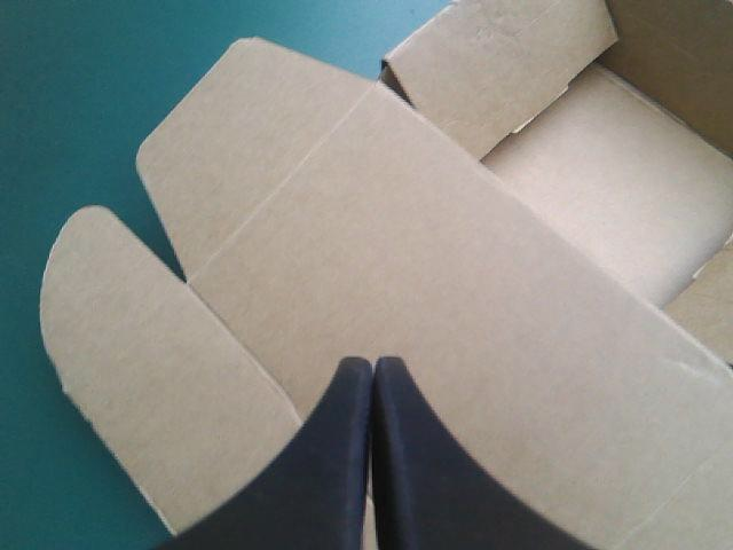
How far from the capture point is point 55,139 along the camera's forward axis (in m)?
0.46

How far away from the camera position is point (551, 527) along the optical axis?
64mm

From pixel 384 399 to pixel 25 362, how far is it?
15.34 inches

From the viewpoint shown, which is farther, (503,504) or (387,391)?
(387,391)

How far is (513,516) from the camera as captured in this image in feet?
0.22

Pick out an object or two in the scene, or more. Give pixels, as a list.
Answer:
- lid [435,264]

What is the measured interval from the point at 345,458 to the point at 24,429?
390 millimetres

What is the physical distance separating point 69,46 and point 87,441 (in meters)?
0.33

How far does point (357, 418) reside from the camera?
0.302 feet

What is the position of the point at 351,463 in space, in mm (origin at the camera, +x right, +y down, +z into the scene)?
(-2, 30, 79)

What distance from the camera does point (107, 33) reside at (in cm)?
49.6

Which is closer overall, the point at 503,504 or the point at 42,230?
the point at 503,504

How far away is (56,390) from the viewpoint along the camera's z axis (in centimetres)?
39.2

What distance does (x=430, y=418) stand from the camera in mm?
93

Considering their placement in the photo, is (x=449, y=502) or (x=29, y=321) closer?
(x=449, y=502)

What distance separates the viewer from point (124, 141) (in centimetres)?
46.0

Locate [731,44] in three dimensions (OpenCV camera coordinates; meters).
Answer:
(0.207, -0.116, 0.322)

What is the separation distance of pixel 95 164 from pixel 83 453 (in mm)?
218
